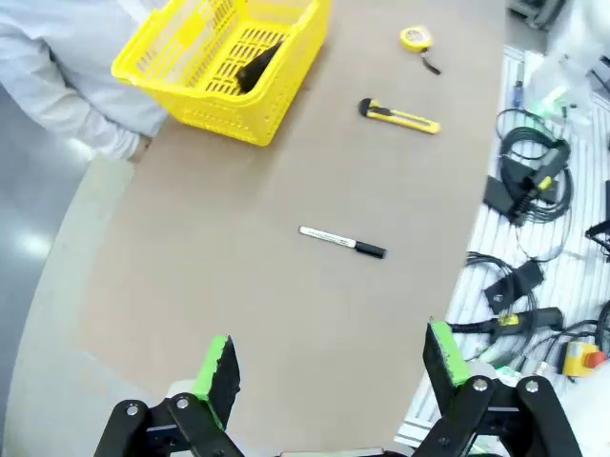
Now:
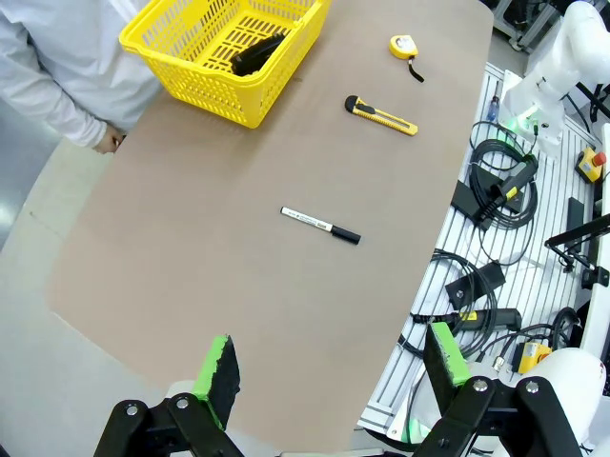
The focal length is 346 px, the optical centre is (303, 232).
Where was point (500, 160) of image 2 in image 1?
[531, 148]
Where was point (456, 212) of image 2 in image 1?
[490, 210]
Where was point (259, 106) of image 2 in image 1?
[266, 122]
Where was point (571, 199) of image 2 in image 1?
[607, 182]
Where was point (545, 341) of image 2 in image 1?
[591, 338]
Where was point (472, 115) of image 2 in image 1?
[495, 104]
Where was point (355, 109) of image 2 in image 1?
[369, 113]
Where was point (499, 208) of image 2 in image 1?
[534, 201]
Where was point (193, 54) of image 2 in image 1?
[196, 76]
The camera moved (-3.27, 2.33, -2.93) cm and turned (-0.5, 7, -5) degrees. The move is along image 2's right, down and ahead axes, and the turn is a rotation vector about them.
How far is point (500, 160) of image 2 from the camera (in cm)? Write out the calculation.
Same point in image 1: (531, 148)
Lens distortion: too large to triangulate
Depth by eye ~ 78.6 cm
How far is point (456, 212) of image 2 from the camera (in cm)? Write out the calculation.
Same point in image 1: (490, 210)
Lens distortion: too large to triangulate
Depth by eye ~ 73.9 cm
